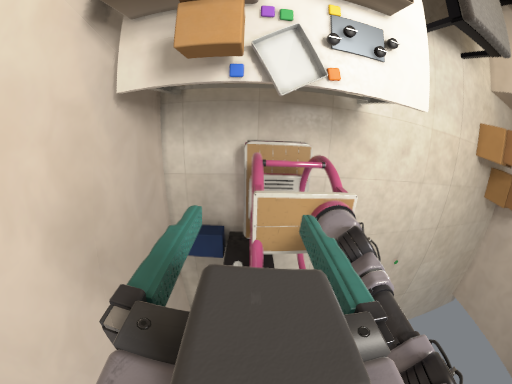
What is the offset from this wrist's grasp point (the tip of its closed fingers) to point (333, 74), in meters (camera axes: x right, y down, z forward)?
(0.332, -0.521, 0.574)

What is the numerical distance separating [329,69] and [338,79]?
0.058m

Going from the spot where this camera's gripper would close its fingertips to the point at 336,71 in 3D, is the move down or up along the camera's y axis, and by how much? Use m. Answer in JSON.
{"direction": "up", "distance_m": 0.536}

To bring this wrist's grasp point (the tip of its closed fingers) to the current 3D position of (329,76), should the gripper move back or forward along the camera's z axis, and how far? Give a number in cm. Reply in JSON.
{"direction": "forward", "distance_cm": 57.9}

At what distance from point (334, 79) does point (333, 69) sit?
4.5 centimetres

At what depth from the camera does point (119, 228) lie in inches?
39.45

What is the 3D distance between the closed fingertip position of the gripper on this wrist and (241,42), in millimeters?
596

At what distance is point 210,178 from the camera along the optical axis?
1.697 metres

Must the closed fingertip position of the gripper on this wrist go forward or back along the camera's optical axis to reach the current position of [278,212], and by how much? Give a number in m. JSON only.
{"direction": "forward", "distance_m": 0.538}

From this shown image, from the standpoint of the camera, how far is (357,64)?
28.92 inches

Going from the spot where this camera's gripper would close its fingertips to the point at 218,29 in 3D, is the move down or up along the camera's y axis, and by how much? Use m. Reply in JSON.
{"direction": "up", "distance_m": 0.521}

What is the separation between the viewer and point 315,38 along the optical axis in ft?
2.288

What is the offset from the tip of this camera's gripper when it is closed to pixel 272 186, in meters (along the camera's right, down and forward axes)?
(0.119, -0.061, 1.280)

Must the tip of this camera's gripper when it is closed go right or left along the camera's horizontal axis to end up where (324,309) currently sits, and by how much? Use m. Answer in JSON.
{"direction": "right", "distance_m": 0.017}

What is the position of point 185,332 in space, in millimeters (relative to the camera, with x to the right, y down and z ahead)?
(-12, 24, 29)

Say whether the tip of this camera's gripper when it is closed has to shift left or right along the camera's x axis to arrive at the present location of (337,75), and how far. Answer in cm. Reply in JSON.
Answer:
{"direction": "right", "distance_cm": 35.1}

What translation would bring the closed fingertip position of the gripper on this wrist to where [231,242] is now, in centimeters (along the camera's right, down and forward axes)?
(-20.3, 40.4, 154.5)

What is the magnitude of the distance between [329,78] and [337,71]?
52mm

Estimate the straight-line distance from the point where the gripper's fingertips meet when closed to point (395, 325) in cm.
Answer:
34.9

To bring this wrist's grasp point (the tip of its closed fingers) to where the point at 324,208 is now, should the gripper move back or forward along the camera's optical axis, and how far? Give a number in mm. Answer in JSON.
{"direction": "forward", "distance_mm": 496}
